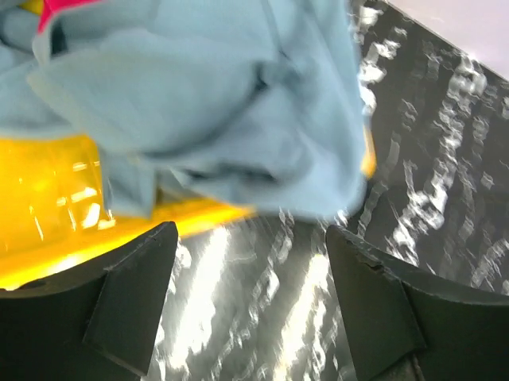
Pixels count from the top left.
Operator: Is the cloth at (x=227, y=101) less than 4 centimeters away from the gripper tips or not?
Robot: no
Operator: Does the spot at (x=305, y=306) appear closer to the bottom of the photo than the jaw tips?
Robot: yes
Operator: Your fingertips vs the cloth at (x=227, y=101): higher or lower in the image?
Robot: lower
